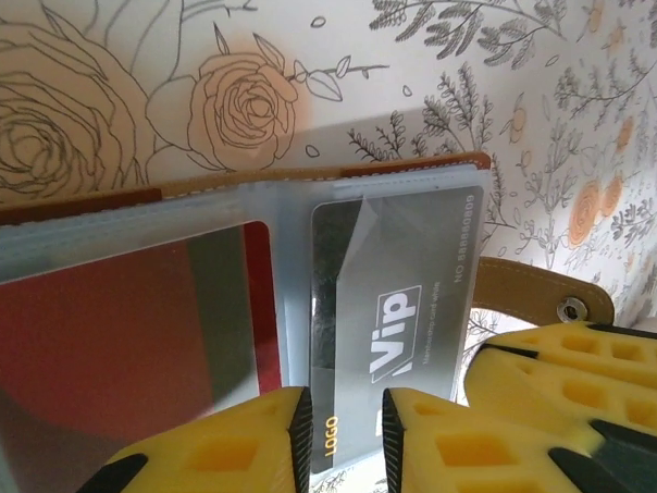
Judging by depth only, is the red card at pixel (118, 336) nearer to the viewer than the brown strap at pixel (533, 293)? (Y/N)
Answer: Y
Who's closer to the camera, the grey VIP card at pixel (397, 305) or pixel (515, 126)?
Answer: the grey VIP card at pixel (397, 305)
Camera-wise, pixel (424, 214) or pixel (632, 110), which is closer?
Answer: pixel (424, 214)
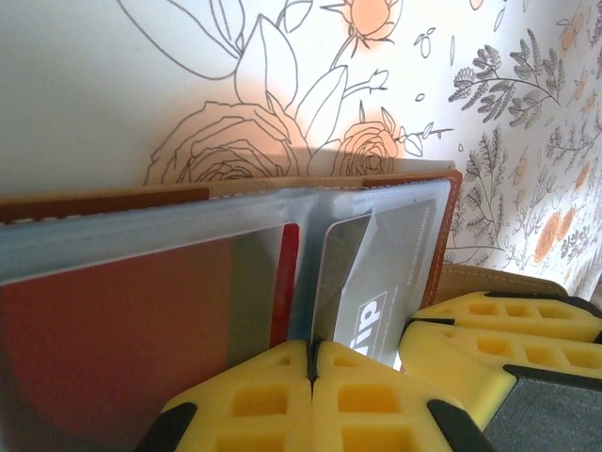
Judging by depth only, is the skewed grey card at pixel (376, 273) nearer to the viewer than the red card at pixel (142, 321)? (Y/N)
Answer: N
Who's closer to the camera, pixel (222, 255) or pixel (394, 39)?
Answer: pixel (222, 255)
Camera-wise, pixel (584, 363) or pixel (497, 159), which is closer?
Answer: pixel (584, 363)
